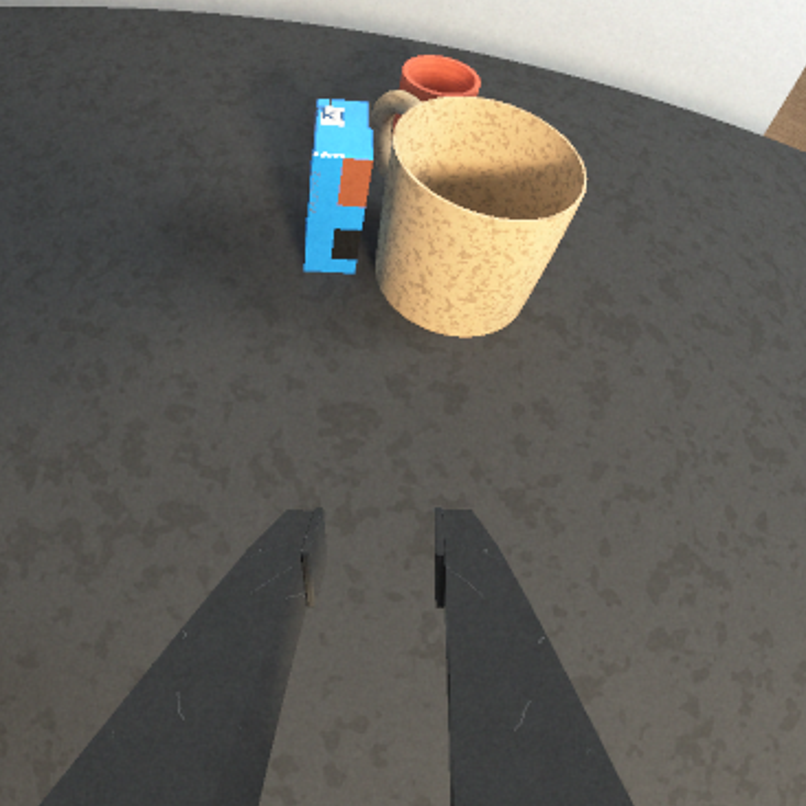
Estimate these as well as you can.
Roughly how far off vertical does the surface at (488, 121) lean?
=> Approximately 1 degree
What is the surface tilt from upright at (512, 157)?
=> Approximately 2 degrees
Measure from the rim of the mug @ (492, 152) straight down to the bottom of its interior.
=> Approximately 6.5 cm
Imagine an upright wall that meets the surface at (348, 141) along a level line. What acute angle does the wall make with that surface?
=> Approximately 90 degrees
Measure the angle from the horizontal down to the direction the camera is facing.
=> Approximately 58 degrees
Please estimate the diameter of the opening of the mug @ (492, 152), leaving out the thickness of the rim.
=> Approximately 7.1 cm
